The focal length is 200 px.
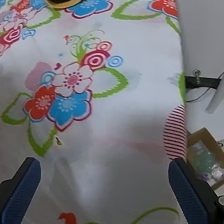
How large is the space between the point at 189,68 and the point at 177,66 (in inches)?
30.63

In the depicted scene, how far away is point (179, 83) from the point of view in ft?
0.550

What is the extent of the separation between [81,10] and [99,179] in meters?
0.235

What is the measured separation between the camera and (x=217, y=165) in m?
0.684

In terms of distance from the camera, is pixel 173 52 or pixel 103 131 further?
pixel 173 52

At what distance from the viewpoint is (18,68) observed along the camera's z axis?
21.5 cm

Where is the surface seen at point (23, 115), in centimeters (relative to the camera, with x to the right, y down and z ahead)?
(-8.4, 0.4, 17.5)

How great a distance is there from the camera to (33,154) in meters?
0.152

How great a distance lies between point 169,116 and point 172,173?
2.17 inches

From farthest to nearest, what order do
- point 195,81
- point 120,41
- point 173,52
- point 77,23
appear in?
point 195,81 > point 77,23 > point 120,41 > point 173,52

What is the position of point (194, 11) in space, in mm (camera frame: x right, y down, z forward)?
(310, -369, 624)

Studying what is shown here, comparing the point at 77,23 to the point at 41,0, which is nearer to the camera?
the point at 77,23

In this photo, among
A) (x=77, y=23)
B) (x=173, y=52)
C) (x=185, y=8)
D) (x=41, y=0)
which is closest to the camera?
(x=173, y=52)

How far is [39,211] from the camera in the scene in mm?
126

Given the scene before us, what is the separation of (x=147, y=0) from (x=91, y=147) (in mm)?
227

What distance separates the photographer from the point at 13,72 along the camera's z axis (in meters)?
0.214

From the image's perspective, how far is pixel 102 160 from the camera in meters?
0.141

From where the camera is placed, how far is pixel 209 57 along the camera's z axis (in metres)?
0.790

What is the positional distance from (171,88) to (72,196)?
0.119 m

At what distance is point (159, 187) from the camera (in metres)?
0.124

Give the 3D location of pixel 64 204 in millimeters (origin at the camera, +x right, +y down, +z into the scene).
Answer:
(-33, 66, 127)

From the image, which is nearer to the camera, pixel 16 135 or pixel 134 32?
pixel 16 135

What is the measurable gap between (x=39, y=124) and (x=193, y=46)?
0.783 meters
